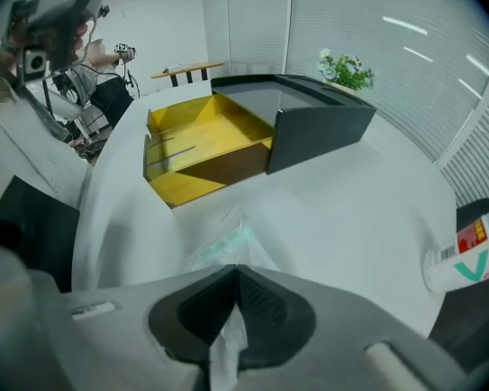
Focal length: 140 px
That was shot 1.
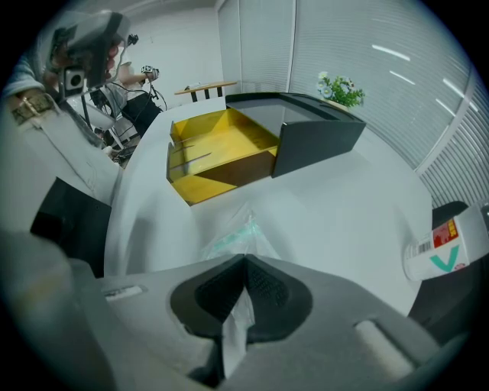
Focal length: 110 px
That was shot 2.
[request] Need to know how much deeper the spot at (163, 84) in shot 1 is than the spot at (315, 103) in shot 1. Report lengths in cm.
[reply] Approximately 173.1 centimetres
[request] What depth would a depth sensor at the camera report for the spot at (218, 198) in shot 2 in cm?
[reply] Approximately 14.8 centimetres
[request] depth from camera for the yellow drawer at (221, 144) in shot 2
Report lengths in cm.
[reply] Approximately 21.1 centimetres
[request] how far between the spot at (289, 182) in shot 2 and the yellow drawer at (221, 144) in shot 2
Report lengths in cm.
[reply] Approximately 14.5 centimetres
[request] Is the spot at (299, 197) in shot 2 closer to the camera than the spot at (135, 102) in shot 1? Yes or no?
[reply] Yes
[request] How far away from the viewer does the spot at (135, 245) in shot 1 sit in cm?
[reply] Approximately 11.3 centimetres
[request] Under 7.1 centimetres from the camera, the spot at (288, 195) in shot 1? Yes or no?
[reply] No
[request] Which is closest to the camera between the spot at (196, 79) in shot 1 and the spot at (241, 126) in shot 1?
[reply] The spot at (241, 126) in shot 1
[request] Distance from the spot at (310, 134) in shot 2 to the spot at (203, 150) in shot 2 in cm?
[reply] Approximately 17.9 centimetres
